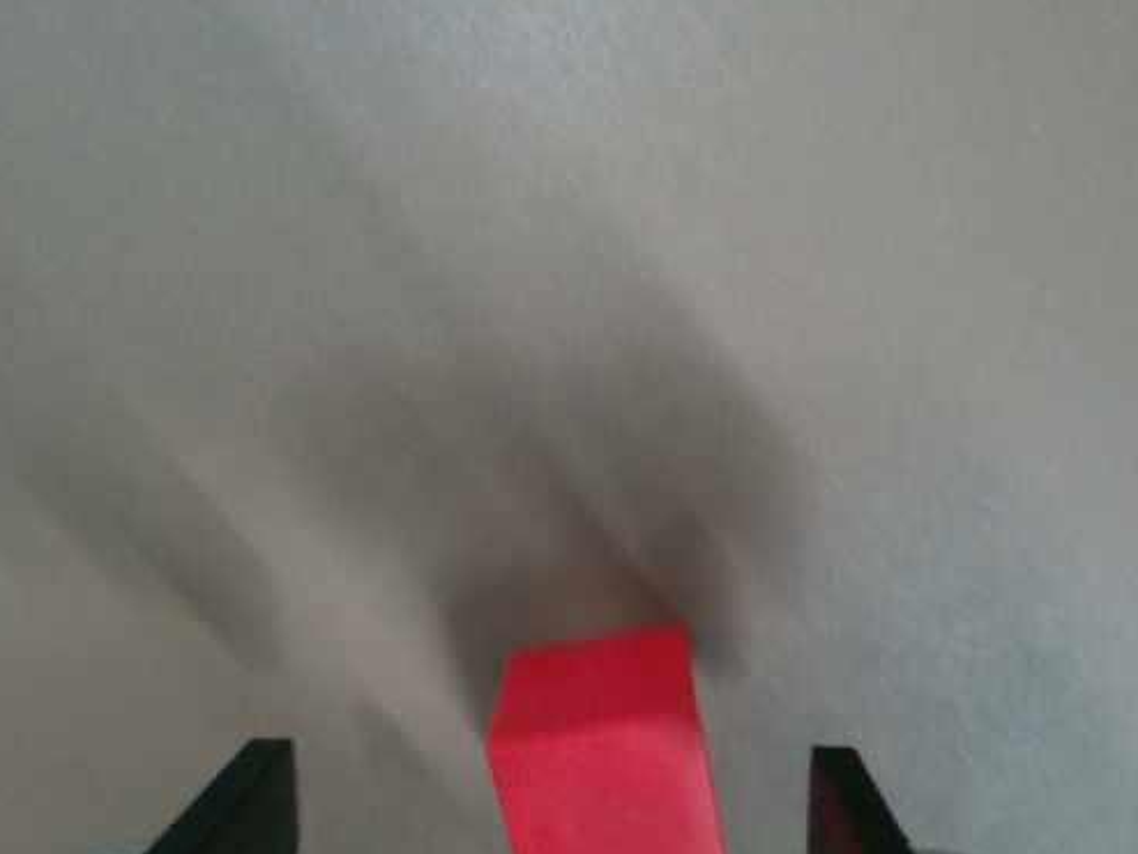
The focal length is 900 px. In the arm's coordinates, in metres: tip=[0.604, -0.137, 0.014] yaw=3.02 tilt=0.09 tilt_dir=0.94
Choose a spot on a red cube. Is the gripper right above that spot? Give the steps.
Red cube: at (595, 744)
Where the gripper would land: (554, 802)
Offset right in the picture: about 0.009 m
Offset up in the picture: about 0.020 m
Picture right, in the arm's axes = (cos(yaw), sin(yaw)) = (cos(3.02), sin(3.02)) = (-0.993, 0.121)
Picture up, in the arm's axes = (-sin(yaw), cos(yaw)) = (-0.121, -0.993)
Move = offset right * picture right + offset up * picture up = 0.009 * (-0.993, 0.121) + 0.020 * (-0.121, -0.993) = (-0.011, -0.019) m
New position = tip + move = (0.604, -0.137) + (-0.011, -0.019) = (0.593, -0.156) m
Length of the move = sqrt((-0.011)^2 + (-0.019)^2) = 0.022 m
Lined up (within 0.02 m)? 0.022 >= 0.02, so no
